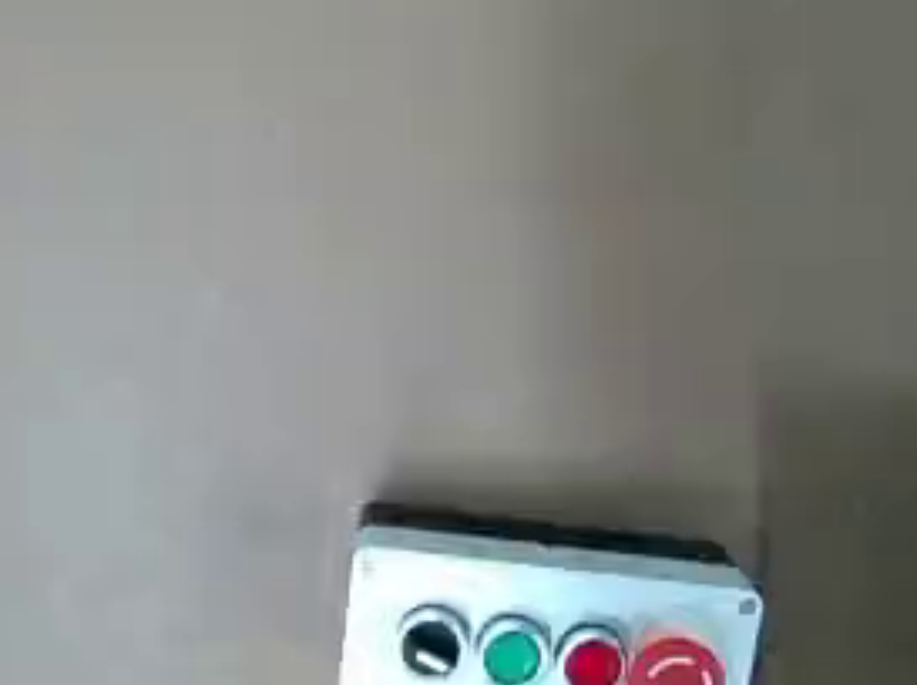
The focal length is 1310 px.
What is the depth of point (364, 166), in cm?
56.9
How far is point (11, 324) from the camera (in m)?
0.581
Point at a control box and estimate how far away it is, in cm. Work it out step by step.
Location: (488, 619)
Endpoints: (350, 605), (757, 651)
Apparent size = √((757 − 350)² + (651 − 605)²) = 410 px
True size ≈ 17.0 cm
Depth = focal length × true size ÷ apparent size = 1310 × 17.0 ÷ 410 = 54.3 cm
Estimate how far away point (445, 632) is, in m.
0.530
